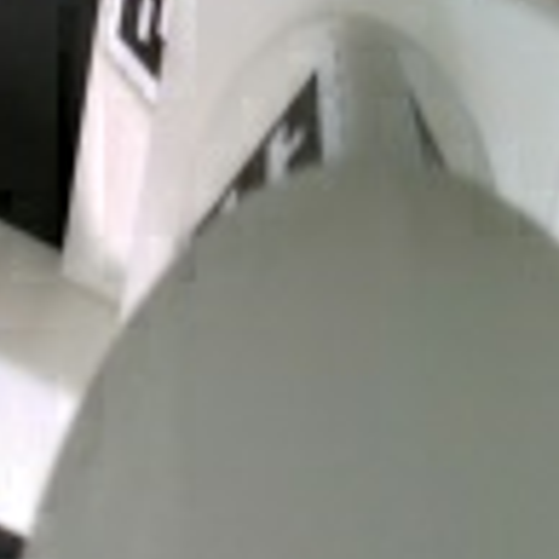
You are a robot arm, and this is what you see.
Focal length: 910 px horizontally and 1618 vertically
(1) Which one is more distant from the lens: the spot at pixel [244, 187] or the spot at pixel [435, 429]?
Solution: The spot at pixel [244, 187].
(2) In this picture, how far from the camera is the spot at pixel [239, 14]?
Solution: Roughly 11.9 centimetres.
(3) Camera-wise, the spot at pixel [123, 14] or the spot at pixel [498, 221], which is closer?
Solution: The spot at pixel [498, 221].
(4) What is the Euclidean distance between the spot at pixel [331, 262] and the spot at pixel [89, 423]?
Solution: Roughly 1.9 centimetres.
